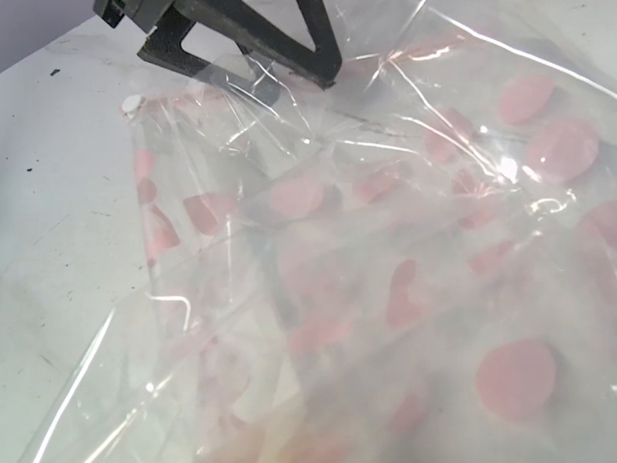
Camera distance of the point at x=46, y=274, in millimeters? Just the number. 267
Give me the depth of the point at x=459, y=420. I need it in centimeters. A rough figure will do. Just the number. 15
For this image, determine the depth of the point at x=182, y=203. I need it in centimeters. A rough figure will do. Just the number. 26
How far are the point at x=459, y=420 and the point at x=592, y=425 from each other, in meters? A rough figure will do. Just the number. 0.04
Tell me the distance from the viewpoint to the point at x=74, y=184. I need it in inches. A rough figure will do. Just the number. 12
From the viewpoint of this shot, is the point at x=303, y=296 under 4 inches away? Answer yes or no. No
